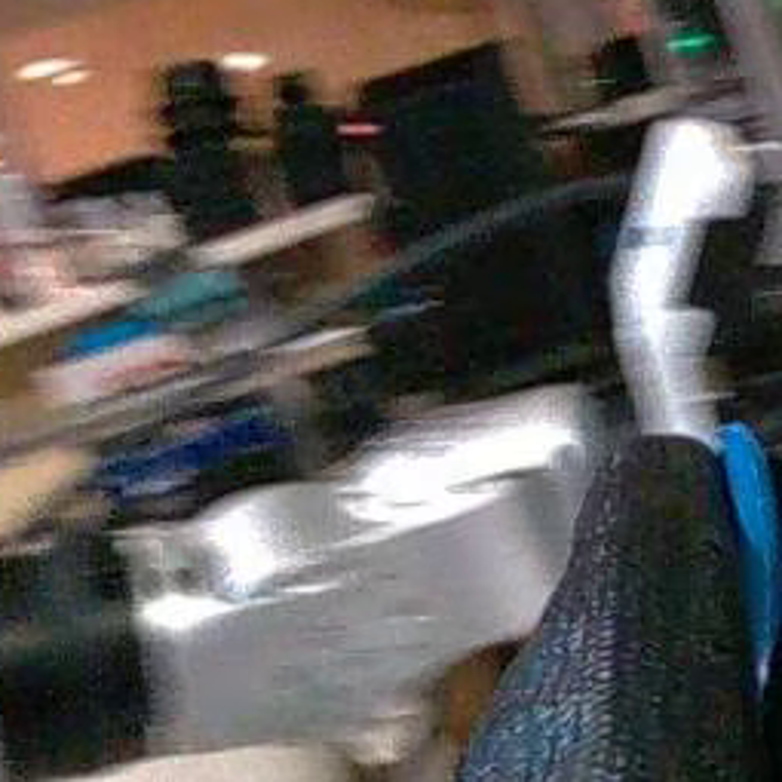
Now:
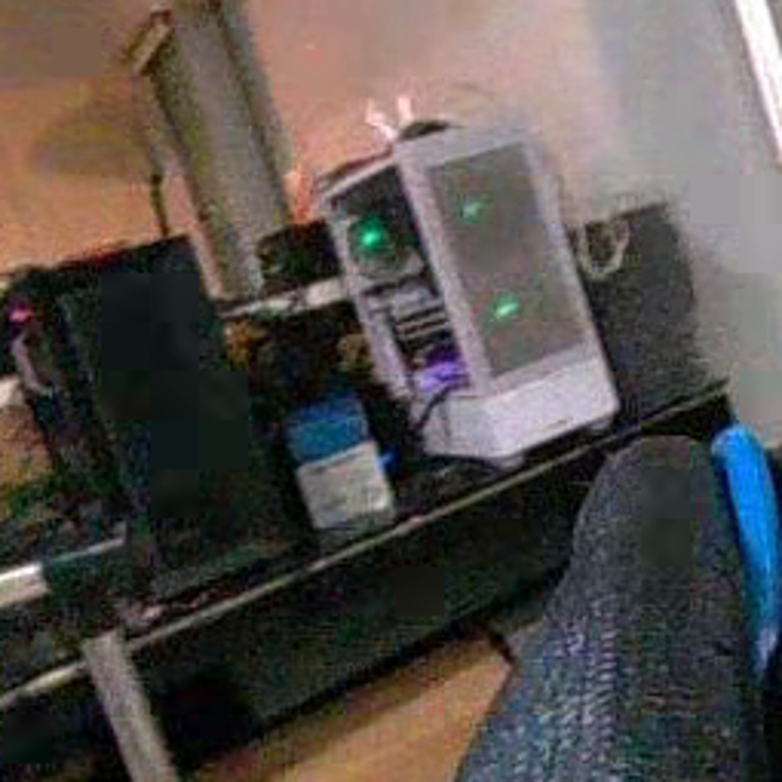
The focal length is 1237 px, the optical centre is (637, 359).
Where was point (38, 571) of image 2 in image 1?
[364, 341]
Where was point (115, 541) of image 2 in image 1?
[431, 313]
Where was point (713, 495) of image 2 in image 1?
on the gripper
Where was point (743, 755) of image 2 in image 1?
on the gripper
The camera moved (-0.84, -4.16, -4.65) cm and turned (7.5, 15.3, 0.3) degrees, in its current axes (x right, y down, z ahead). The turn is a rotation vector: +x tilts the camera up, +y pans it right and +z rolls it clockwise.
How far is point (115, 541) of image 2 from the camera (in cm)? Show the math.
Match in image 1: (431, 313)
Lens distortion: small
Without the rotation = (431, 313) rotated by (-7.5, -15.3, -0.3) degrees = (65, 481)
Shift in y = 481 − 541 = -60 px
Pixels from centre = 481 − 359 = 122 px
Depth = (focal length × move down − pixels from centre × move ahead) ÷ shift = (1237 × (-4.16) − 122 × (-4.65)) ÷ (-60) = (-5145.92 − (-567.3)) ÷ (-60) = -4578.62 ÷ (-60) = 76.3 cm
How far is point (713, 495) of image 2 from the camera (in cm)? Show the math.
Match in image 1: it moves with the camera, so can't triangulate
Depth ≈ 8.4 cm
